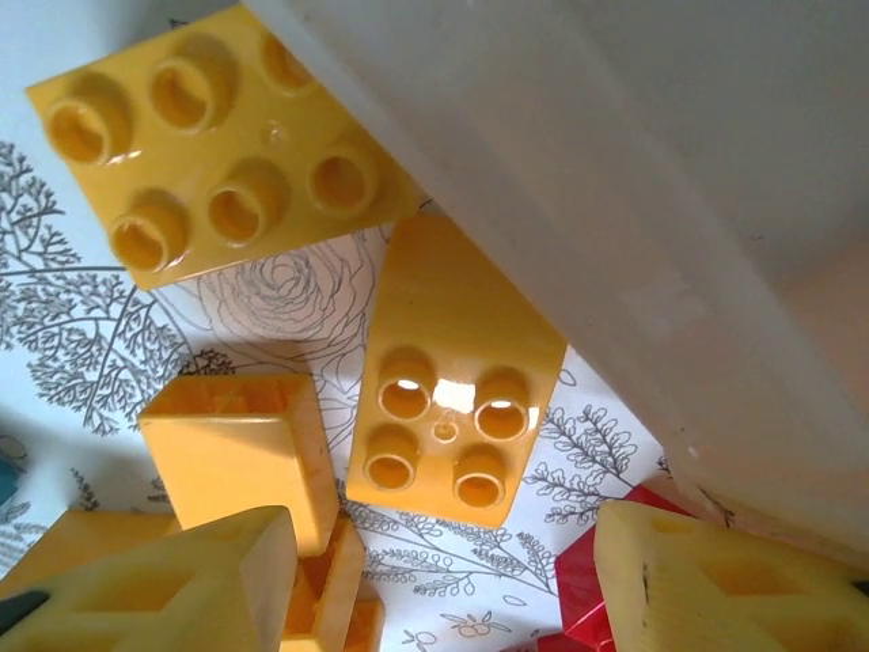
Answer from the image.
distance camera the red brick at <581, 572>
4.8 in.

What is the Euclidean distance from the gripper fingertips to the four-stud brick at <455, 368>?
1.2 in, roughly.

For alignment with the red brick at <581, 572>, how much vertical motion in the tool frame does the gripper need?
Approximately 1.2 in down.

Based on this wrist cam shot, is the red brick at <581, 572> left of where the TCP is now?
no

